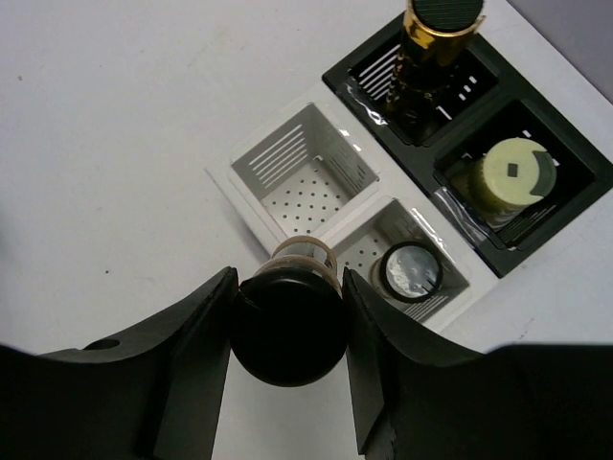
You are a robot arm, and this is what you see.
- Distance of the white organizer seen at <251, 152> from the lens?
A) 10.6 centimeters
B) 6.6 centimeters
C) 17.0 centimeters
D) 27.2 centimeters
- D)
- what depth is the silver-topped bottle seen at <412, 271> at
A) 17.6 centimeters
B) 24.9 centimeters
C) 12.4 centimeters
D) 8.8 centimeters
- B)
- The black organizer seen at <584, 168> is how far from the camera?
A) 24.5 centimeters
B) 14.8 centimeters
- A)
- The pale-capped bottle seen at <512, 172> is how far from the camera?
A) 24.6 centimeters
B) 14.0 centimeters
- A)
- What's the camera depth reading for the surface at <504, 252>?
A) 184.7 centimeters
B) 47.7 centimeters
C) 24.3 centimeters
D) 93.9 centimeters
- C)
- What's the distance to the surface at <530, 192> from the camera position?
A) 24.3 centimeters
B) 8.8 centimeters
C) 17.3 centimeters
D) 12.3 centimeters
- A)
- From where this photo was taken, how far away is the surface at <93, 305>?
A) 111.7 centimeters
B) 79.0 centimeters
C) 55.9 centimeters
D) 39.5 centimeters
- D)
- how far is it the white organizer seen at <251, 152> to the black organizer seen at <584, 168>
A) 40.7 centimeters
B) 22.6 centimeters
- B)
